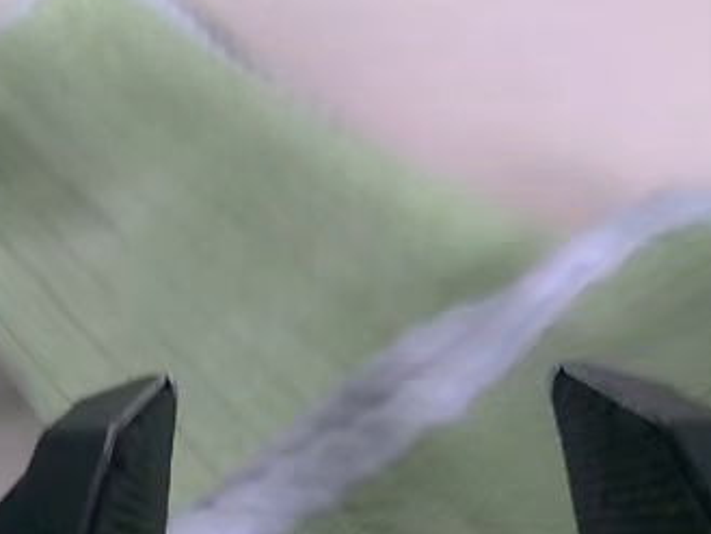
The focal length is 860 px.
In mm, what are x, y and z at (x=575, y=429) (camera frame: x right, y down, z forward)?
(25, 19, 99)

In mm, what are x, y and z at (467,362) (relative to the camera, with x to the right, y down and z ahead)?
(22, 19, 173)

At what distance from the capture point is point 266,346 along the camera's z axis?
0.187 m

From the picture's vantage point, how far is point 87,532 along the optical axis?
0.210 feet

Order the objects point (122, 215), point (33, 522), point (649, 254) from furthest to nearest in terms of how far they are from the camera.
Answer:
point (122, 215)
point (649, 254)
point (33, 522)

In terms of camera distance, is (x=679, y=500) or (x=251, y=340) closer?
(x=679, y=500)

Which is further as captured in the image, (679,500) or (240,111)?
(240,111)

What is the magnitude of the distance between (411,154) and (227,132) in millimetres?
53

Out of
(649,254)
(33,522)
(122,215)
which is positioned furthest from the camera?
(122,215)

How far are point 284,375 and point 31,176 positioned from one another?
4.25 inches

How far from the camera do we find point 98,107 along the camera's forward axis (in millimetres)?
253

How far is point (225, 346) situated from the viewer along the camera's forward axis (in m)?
0.190

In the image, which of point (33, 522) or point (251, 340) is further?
point (251, 340)

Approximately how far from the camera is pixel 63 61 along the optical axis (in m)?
0.270

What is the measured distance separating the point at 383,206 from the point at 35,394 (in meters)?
0.093

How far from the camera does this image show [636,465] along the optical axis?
0.267 ft

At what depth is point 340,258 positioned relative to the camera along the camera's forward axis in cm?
19.9

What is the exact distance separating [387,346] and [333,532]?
0.143 ft

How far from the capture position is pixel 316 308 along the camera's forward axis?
191 mm

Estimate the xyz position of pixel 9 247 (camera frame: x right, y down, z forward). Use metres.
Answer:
(-0.092, -0.005, 0.222)

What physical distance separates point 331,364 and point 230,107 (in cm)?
9.5

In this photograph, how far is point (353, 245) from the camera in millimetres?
200
